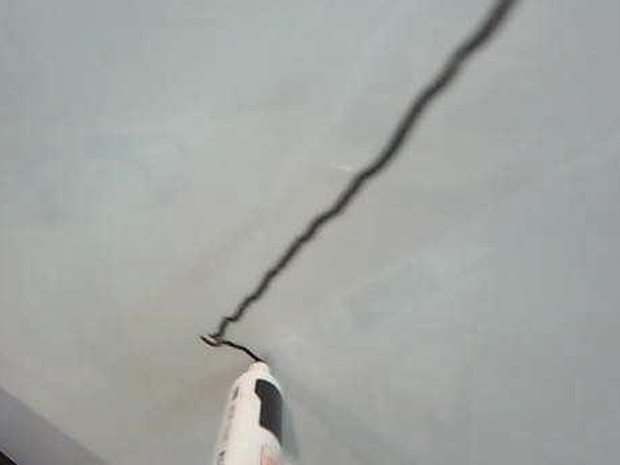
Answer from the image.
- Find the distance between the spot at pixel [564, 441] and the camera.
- 14.6 centimeters
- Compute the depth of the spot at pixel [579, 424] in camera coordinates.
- 14.2 centimeters
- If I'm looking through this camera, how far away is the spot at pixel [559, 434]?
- 14.6 centimeters
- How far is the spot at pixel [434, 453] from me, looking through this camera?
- 17.3 centimeters
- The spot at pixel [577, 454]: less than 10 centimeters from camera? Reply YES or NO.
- NO
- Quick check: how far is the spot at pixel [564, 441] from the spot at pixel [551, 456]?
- 0.7 centimeters
